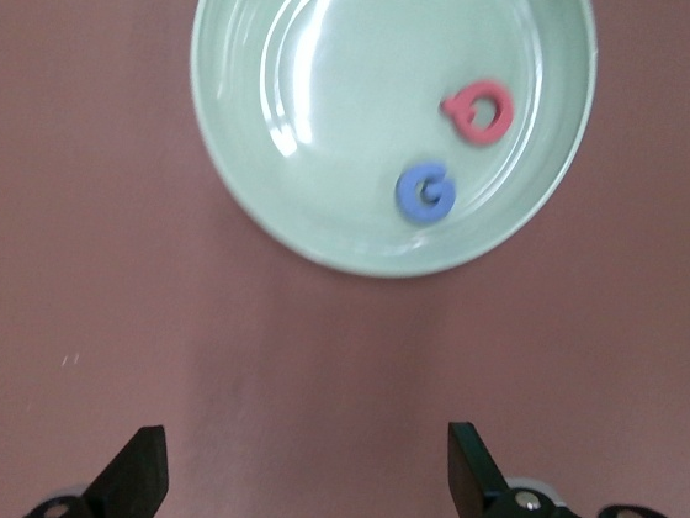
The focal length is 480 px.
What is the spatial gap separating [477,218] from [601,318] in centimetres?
10.6

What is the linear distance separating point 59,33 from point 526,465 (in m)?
0.363

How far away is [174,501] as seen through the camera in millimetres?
286

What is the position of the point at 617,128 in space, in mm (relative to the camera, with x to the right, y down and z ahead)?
(154, -74, 269)

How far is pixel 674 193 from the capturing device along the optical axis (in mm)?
278

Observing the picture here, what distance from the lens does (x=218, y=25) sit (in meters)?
0.229

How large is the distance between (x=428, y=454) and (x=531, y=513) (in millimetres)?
206

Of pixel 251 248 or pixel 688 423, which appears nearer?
pixel 251 248

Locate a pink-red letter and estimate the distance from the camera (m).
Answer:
(481,111), 0.257 m

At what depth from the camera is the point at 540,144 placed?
0.834ft

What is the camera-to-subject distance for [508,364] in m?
0.288

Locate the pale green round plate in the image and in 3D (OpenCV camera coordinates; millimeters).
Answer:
(393, 119), at (26, -75, 256)

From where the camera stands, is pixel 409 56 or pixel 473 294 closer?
pixel 409 56

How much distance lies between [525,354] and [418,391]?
6.8 centimetres

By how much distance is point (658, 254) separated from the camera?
0.283m

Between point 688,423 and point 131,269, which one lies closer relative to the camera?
point 131,269

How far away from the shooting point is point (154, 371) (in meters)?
0.272

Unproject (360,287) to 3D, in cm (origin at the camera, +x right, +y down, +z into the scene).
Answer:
(0.9, 1.6, 27.3)

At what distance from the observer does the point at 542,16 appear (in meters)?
0.246
